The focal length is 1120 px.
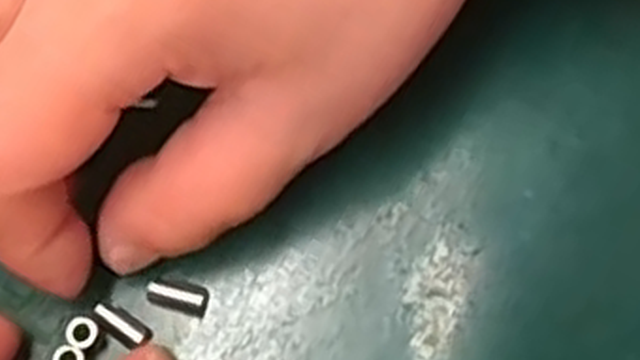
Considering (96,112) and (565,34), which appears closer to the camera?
(96,112)

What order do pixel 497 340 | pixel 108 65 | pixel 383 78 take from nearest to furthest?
pixel 108 65 < pixel 383 78 < pixel 497 340

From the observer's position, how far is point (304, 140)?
0.20 m

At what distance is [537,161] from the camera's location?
0.813 ft

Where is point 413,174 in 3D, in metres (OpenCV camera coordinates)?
(0.020, -0.001, 0.248)

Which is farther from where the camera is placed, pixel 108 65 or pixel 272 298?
pixel 272 298

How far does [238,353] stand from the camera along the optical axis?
0.24 m

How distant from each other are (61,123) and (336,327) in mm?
84

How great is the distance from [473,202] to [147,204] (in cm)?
7.3

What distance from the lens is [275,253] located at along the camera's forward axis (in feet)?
0.80

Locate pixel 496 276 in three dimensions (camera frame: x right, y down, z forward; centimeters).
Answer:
(3.7, 2.0, 24.2)

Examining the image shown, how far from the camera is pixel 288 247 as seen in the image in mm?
244

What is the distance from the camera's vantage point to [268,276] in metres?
0.24

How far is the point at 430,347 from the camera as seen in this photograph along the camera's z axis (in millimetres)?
238

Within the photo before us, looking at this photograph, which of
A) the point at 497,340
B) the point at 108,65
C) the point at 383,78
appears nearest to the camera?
the point at 108,65

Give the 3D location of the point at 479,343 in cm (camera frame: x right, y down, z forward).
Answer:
(3.3, 3.4, 23.9)

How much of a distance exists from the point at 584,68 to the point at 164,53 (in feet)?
0.36

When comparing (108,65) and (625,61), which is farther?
(625,61)

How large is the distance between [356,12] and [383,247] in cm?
6.9

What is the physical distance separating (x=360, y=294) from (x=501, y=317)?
30 mm

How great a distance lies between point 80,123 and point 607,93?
12.3cm

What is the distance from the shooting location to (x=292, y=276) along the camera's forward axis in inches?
9.57

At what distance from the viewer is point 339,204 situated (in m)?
0.25
